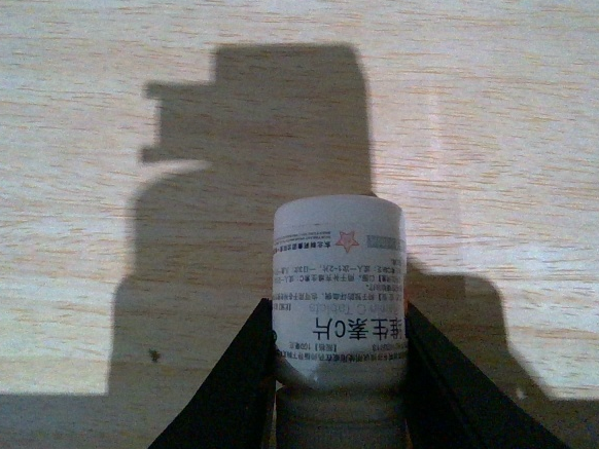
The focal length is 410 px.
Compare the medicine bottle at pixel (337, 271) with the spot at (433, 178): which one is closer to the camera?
the medicine bottle at pixel (337, 271)
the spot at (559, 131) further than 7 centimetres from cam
yes
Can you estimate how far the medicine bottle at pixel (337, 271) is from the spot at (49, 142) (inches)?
4 inches
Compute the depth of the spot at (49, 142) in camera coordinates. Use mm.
120 millimetres
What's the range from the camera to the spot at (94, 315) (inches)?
4 inches
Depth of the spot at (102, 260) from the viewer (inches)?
4 inches
